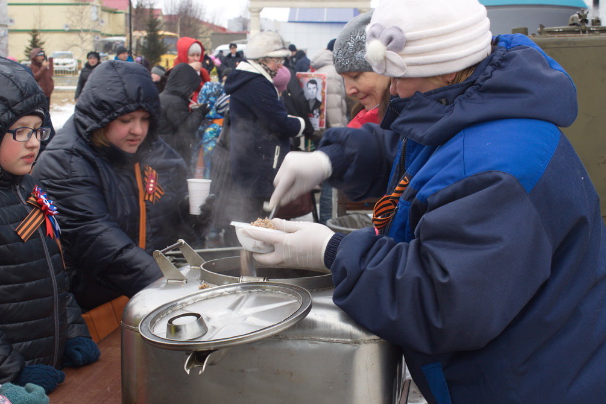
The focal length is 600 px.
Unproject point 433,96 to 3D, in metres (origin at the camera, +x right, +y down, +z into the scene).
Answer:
(0.29, -0.24, 1.36)

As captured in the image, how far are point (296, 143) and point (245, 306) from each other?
522 cm

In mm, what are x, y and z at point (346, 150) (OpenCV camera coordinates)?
(157, -186, 2181)

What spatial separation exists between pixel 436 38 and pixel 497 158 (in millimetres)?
331

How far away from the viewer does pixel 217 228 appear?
182 inches

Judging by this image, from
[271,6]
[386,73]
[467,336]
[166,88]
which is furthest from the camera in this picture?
[271,6]

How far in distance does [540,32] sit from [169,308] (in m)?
2.79

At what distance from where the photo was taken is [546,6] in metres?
5.72

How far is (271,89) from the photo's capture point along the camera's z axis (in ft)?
16.8

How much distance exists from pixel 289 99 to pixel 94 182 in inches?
161

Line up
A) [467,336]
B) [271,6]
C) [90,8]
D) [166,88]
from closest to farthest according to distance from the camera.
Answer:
[467,336], [166,88], [271,6], [90,8]

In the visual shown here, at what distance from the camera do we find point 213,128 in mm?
6793

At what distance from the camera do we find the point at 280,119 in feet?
16.9

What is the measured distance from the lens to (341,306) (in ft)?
4.19

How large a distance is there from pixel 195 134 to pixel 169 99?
0.56m

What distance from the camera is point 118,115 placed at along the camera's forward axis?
2.48 metres

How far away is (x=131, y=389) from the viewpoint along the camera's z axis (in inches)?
56.3

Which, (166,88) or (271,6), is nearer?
(166,88)

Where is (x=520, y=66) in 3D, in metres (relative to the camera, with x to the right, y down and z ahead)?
(0.47, -0.30, 1.31)

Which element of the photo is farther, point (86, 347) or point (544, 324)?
point (86, 347)

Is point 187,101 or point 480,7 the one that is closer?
point 480,7

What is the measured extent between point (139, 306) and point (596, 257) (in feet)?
3.53

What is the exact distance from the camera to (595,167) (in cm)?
299
